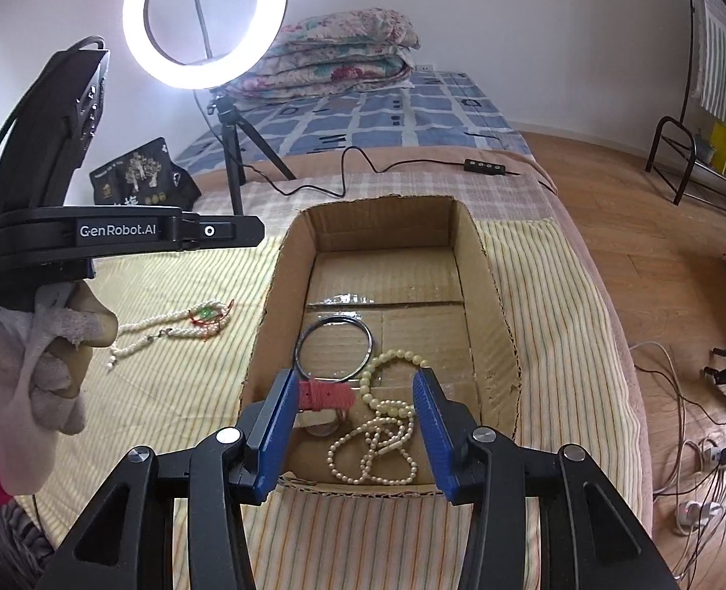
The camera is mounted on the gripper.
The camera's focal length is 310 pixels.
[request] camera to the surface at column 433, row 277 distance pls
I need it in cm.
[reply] 30.6
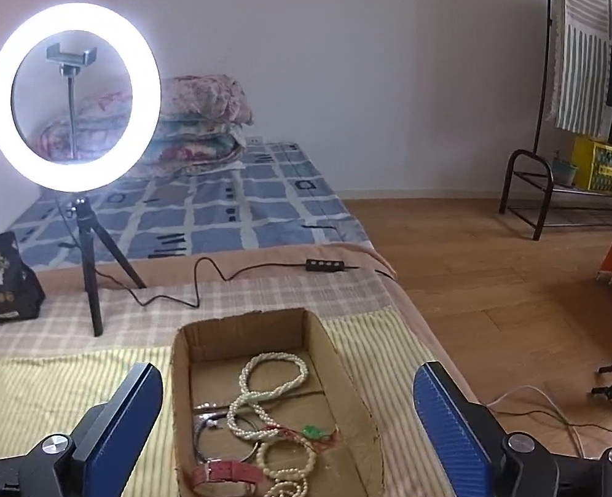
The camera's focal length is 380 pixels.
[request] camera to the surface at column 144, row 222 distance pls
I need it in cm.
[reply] 89.7
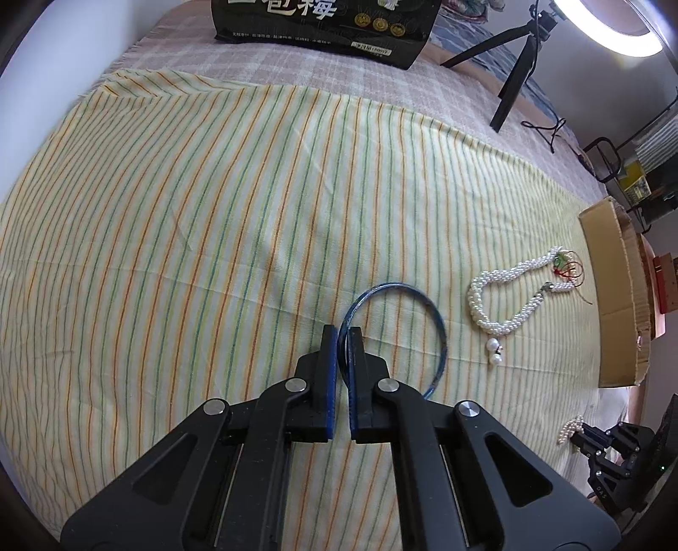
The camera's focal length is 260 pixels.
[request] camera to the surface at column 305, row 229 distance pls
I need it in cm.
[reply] 13.9
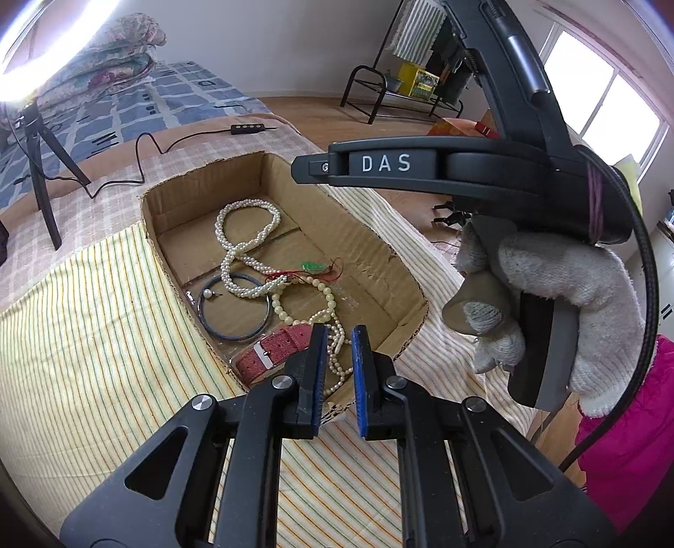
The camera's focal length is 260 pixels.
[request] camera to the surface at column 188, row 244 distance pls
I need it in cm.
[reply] 24.5
